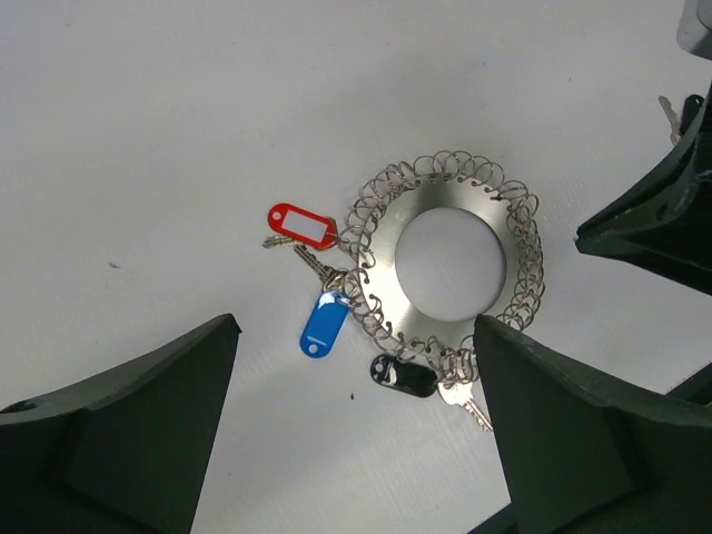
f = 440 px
From the camera's view, which side of the red tag at (313, 228) faces away from the small key at (458, 395), left or right, so a sideways reach there won't hit the small key at (458, 395)?
Answer: left
Suppose someone mistakenly exchanged the positions of the small key at (458, 395) and the red tag at (313, 228). Would the red tag at (313, 228) end up on the right or left of the small key at (458, 395) from this camera's view?
Answer: right
